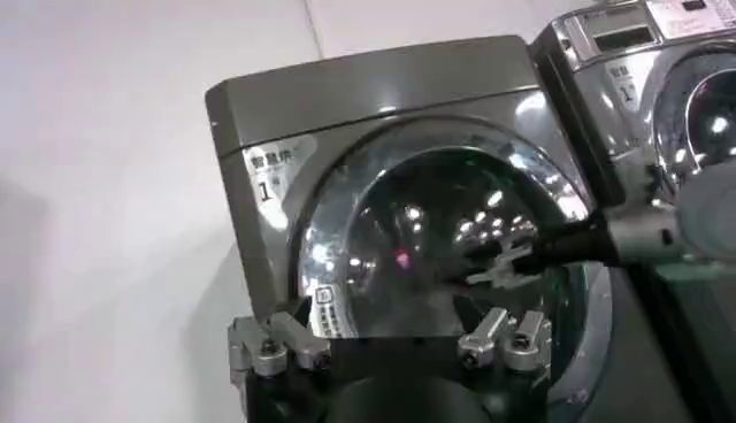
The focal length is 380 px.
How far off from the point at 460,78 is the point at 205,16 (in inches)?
51.64

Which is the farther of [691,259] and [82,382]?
[82,382]

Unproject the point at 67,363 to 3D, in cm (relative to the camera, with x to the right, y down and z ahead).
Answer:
(-85.5, 43.5, 108.0)

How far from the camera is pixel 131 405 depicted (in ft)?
3.531

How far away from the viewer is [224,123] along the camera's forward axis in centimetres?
63.7

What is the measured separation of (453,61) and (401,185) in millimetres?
287

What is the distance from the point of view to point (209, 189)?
4.353ft

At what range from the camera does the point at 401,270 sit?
622 millimetres

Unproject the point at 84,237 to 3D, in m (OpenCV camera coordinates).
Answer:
(-0.893, 0.081, 1.196)

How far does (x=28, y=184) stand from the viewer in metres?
1.213

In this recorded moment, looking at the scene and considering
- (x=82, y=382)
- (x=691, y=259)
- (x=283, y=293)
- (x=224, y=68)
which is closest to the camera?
(x=691, y=259)

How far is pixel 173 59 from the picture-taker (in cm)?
146.5

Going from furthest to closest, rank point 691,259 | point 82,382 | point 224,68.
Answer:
point 224,68, point 82,382, point 691,259

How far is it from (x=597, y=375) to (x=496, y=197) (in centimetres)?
33.0

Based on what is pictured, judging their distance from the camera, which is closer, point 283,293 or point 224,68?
point 283,293

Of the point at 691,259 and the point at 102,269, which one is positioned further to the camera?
the point at 102,269

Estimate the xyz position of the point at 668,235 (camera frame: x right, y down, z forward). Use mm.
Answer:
(297, 23, 369)

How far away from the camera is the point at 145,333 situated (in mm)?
1142

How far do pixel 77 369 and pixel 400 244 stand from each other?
3.507 feet

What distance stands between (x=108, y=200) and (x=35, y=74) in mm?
562

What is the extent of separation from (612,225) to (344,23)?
62.90 inches

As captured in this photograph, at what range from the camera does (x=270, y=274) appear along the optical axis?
0.570m

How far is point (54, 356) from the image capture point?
3.541 feet
